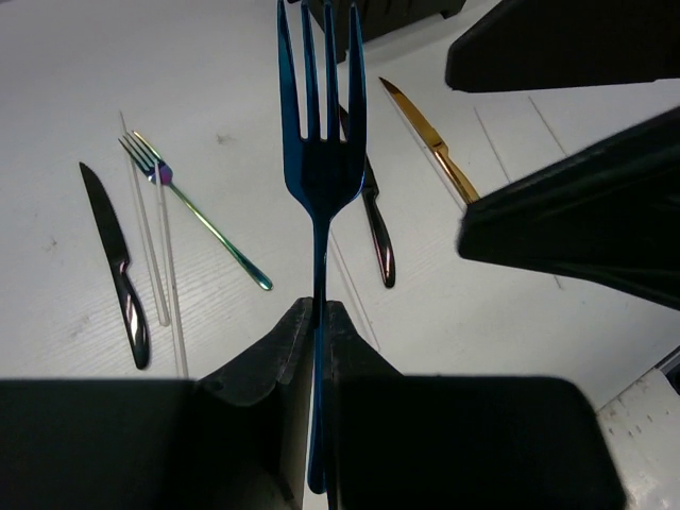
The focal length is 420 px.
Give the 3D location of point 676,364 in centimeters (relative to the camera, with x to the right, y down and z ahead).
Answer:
(36.1, 10.9, 43.4)

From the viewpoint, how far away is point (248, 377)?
0.260 feet

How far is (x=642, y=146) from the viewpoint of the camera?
0.209 feet

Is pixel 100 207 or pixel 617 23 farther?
pixel 100 207

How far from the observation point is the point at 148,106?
1.441 ft

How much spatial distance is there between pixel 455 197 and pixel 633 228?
397 mm

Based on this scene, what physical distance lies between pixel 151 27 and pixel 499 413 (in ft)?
1.840

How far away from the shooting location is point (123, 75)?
1.460 ft

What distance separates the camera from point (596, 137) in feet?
1.645

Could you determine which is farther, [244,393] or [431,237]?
[431,237]

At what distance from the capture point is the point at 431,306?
0.421 meters

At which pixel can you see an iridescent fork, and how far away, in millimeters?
(197,213), 413 millimeters

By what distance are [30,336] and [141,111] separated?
0.810ft

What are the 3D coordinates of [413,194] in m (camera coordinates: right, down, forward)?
(0.085, -0.073, 0.451)

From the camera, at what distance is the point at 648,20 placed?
108mm

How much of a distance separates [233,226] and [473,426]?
1.327 ft

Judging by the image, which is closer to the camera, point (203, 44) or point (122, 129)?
point (122, 129)

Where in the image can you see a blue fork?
[319,138]

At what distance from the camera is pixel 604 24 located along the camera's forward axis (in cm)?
11.0
